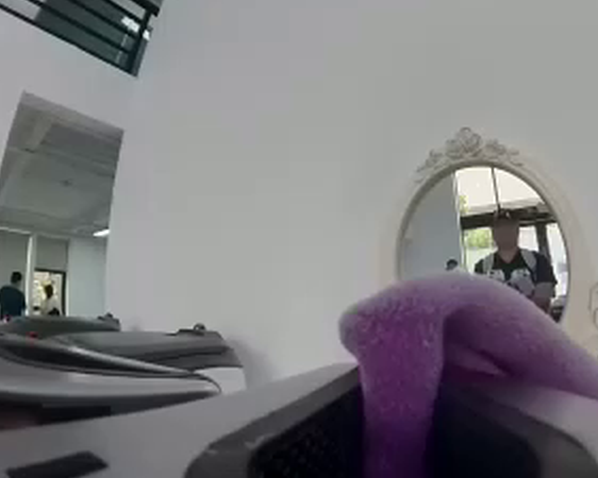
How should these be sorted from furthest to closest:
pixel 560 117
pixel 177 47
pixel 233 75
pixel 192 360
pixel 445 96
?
1. pixel 177 47
2. pixel 233 75
3. pixel 192 360
4. pixel 445 96
5. pixel 560 117

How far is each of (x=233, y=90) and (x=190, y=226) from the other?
645 mm

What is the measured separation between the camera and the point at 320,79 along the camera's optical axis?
111.4cm

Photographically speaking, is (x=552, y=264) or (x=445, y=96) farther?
(x=445, y=96)

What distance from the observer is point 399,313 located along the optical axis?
7.5cm

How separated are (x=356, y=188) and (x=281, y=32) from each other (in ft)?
2.907

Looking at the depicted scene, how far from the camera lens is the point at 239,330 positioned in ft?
3.981

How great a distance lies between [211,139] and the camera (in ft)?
4.867

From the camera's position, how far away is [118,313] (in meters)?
1.883

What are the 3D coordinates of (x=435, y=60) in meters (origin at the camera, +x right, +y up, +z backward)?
(0.388, 0.548, -0.827)

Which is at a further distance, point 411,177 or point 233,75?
point 233,75

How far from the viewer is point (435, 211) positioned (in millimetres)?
821

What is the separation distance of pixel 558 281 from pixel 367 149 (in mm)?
656

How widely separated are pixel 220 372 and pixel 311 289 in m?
0.372

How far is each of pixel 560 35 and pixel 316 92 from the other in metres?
0.834

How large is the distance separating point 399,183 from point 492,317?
33.11 inches

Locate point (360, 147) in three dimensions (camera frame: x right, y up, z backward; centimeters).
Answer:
(18.2, 28.3, -95.9)

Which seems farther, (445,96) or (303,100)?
(303,100)

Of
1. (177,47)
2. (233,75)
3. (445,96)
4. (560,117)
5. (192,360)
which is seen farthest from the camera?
(177,47)

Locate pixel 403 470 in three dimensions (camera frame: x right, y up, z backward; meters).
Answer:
(0.029, -0.076, -0.090)

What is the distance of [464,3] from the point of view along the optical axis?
2.572 feet

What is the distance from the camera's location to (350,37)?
1.055 m

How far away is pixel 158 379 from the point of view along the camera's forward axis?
0.123m
